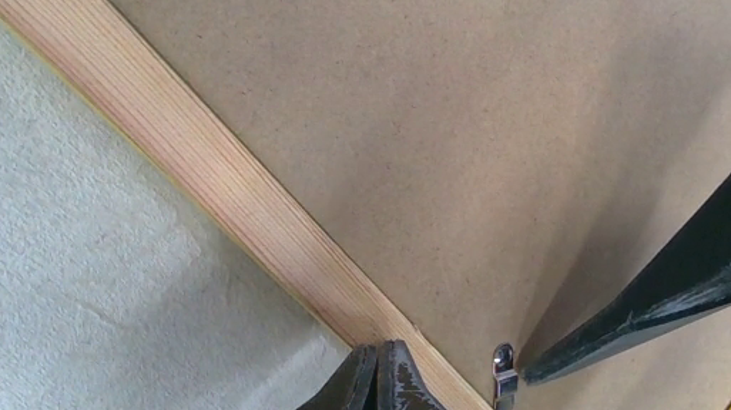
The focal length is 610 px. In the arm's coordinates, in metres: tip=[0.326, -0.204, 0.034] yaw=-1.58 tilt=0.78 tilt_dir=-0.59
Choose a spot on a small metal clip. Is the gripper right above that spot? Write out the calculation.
Small metal clip: pixel (503, 355)
Where the gripper would land: (362, 339)
Offset right in the image ≈ 0.047 m
Offset up in the image ≈ -0.014 m
Image right, in the arm's axes = (cos(yaw), sin(yaw)) = (cos(-1.58), sin(-1.58)) = (-0.009, -1.000)
Image up, in the arm's axes = (-sin(yaw), cos(yaw)) = (1.000, -0.009)
Move = offset right * image right + offset up * image up = 0.047 * (-0.009, -1.000) + (-0.014) * (1.000, -0.009) = (-0.014, -0.047) m
New position = tip + move = (0.326, -0.204) + (-0.014, -0.047) = (0.312, -0.251) m
Distance to move = sqrt((-0.014)^2 + (-0.047)^2) = 0.049 m
Lined up (within 0.02 m)? 0.049 >= 0.02, so no
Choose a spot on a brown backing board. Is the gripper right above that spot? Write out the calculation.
Brown backing board: pixel (499, 77)
Where the gripper would land: (362, 339)
Offset right in the image ≈ 0.039 m
Offset up in the image ≈ 0.066 m
Image right, in the arm's axes = (cos(yaw), sin(yaw)) = (cos(-1.58), sin(-1.58)) = (-0.009, -1.000)
Image up, in the arm's axes = (-sin(yaw), cos(yaw)) = (1.000, -0.009)
Move = offset right * image right + offset up * image up = 0.039 * (-0.009, -1.000) + 0.066 * (1.000, -0.009) = (0.066, -0.040) m
New position = tip + move = (0.326, -0.204) + (0.066, -0.040) = (0.392, -0.244) m
Distance to move = sqrt(0.066^2 + (-0.040)^2) = 0.077 m
Lined up (within 0.02 m)? 0.077 >= 0.02, so no
